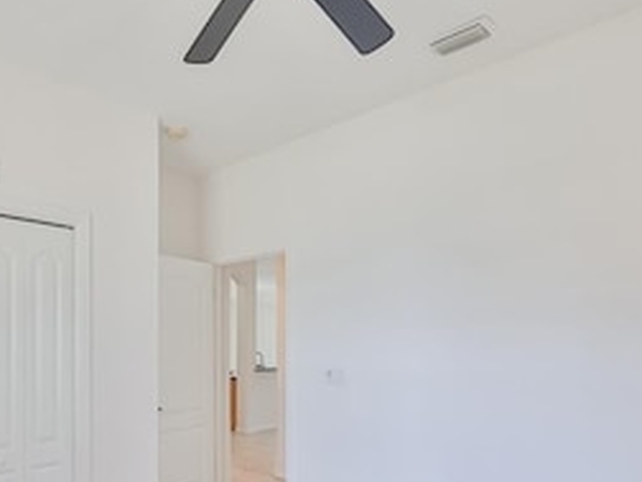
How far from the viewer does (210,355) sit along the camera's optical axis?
4663 mm

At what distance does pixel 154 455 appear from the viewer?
11.4ft

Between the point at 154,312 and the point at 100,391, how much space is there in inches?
24.9

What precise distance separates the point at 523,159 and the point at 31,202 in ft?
8.67

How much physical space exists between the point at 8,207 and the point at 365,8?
206cm

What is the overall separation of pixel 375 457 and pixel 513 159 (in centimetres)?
192

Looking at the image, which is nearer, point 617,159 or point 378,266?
point 617,159

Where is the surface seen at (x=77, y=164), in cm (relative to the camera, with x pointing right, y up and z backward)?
(-146, 44, -327)

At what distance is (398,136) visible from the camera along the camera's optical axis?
388cm

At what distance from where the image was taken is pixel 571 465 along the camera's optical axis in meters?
3.04

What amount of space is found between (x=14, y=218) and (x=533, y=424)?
2939mm

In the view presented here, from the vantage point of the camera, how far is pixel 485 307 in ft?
11.2

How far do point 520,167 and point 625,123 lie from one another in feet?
1.57

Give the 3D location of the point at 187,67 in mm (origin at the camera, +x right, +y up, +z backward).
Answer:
(-782, 934, -3240)

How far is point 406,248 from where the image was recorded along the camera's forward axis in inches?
147

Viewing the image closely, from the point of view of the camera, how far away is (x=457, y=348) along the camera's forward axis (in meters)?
3.47

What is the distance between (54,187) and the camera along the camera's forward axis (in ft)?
10.2

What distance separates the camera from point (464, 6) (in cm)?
298

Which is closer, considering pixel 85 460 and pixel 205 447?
pixel 85 460

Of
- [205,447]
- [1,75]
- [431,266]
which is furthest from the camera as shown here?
[205,447]

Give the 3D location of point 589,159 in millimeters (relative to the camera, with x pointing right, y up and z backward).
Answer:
(1237, 358, -3211)

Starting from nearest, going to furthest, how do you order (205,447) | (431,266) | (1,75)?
1. (1,75)
2. (431,266)
3. (205,447)
